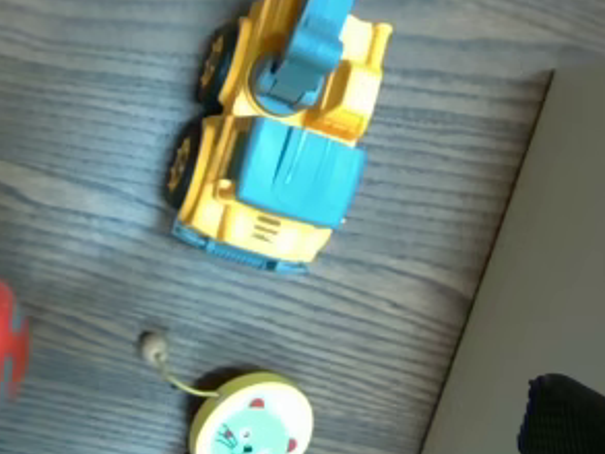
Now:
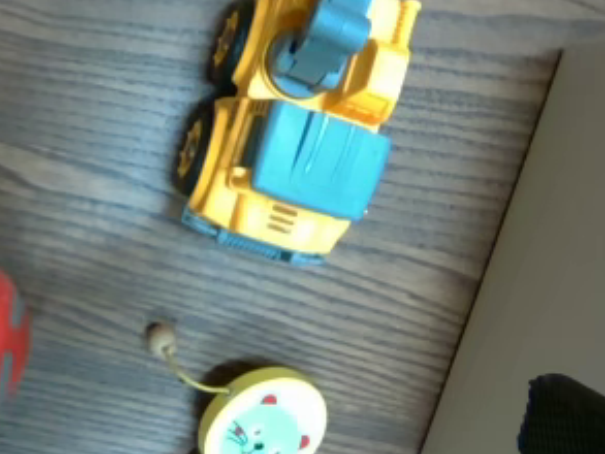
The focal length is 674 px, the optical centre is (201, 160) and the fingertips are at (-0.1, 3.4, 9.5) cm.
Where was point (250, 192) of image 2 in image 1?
[236, 203]
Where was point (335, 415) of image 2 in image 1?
[322, 421]
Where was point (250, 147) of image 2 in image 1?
[235, 161]
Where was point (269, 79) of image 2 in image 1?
[252, 98]
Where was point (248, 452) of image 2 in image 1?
out of view
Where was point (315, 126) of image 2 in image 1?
[294, 140]
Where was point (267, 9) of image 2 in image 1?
[250, 33]
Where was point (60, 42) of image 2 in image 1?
[57, 65]
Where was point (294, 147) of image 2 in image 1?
[275, 160]
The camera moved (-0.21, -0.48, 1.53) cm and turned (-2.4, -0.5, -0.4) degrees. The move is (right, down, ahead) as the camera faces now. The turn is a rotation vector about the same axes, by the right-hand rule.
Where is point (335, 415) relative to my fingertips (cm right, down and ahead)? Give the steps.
Match in image 1: (322, 421)
Lens distortion: small
Without the rotation = (322, 421) rotated by (2.4, 0.5, 0.4) degrees = (324, 390)
Parallax in y = 390 - 415 = -25 px
Pixels from centre = 390 - 160 = 230 px
Depth = (focal length × move down - pixels from centre × move ahead) / parallax = (674 × (-0.48) - 230 × 1.53) / (-25) = (-323.52 - 351.9) / (-25) = -675.42 / (-25) = 27.0 cm
Right of the camera = (x - centre x) × depth / focal length = (335 - 201) × 27.0 / 674 = 5.4 cm
Down from the camera = (y - centre y) × depth / focal length = (415 - 160) × 27.0 / 674 = 10.2 cm
From the fingertips = (right, down, depth) - fingertips = (5.4, 10.2, 27.0) - (-0.1, 3.4, 9.5) = (5.5, 6.8, 17.5) cm
Between the fingers? no
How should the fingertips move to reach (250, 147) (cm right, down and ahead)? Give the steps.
Match in image 1: (235, 161)
Lens distortion: small
Without the rotation = (235, 161) rotated by (2.4, 0.5, 0.4) degrees = (241, 133)
Parallax in y = 133 - 147 = -14 px
Pixels from centre = 133 - 160 = -27 px
Depth = (focal length × move down - pixels from centre × move ahead) / parallax = (674 × (-0.48) - (-27) × 1.53) / (-14) = (-323.52 - (-41.31)) / (-14) = -282.21 / (-14) = 20.2 cm
Right of the camera = (x - centre x) × depth / focal length = (250 - 201) × 20.2 / 674 = 1.5 cm
Down from the camera = (y - centre y) × depth / focal length = (147 - 160) × 20.2 / 674 = -0.4 cm
From the fingertips = (right, down, depth) - fingertips = (1.5, -0.4, 20.2) - (-0.1, 3.4, 9.5) = (1.6, -3.8, 10.7) cm
Between the fingers? no
